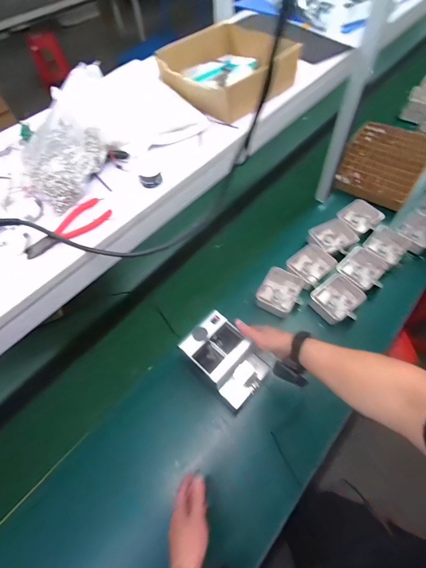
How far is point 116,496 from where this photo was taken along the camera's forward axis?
111.4 cm

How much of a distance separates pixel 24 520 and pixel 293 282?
111.0 cm

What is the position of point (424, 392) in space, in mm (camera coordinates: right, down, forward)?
(268, 138, 368)

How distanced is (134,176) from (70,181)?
0.315ft

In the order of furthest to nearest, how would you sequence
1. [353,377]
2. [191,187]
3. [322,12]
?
[322,12] → [191,187] → [353,377]

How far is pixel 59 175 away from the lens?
0.43m

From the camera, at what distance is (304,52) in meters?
0.77

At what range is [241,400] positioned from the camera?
64.6cm

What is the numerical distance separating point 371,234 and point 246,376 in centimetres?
62.9

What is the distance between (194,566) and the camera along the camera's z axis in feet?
1.37

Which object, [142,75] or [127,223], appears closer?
[127,223]

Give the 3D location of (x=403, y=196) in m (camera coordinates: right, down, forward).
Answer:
(0.645, -0.295, 0.982)

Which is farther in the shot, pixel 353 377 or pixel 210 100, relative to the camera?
pixel 210 100

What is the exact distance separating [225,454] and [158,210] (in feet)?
2.25

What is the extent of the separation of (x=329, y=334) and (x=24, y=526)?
110.3 cm

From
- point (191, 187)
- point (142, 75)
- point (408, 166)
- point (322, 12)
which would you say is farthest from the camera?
point (408, 166)

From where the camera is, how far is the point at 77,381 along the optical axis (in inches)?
30.27

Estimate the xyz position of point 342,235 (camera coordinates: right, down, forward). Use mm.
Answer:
(419, -157, 937)

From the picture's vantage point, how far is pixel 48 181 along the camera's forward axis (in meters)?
0.42

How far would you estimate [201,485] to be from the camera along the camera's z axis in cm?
50.0

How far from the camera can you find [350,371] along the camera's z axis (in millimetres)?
445

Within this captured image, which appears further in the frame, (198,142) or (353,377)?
(198,142)

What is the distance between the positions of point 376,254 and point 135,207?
2.459 ft
